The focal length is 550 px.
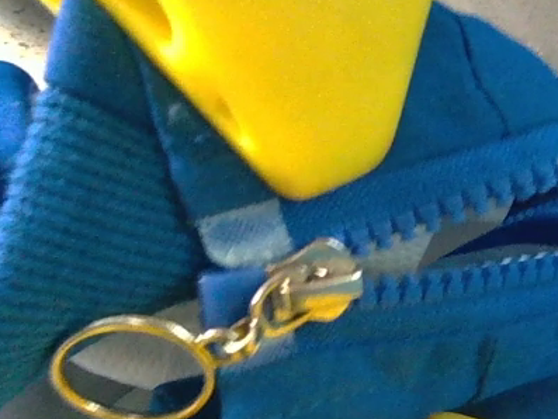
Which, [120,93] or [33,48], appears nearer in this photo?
[120,93]

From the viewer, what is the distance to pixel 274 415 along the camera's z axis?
0.231 ft

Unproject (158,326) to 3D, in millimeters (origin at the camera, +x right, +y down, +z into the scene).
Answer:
(-15, 14, 68)

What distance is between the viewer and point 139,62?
6.3 centimetres

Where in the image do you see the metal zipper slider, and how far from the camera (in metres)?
(311,281), 0.068 metres

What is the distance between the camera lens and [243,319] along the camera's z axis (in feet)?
0.22

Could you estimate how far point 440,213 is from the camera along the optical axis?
72 millimetres

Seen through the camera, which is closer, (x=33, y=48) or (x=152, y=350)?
(x=152, y=350)

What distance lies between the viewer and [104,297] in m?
0.07

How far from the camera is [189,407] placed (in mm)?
72

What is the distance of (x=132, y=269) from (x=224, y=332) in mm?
13

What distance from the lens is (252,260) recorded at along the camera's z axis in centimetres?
6.8

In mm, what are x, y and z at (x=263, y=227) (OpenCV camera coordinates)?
(-2, 2, 69)

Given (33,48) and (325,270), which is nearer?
(325,270)

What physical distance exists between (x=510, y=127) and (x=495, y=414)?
0.05 m

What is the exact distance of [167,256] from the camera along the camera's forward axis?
6.8 centimetres
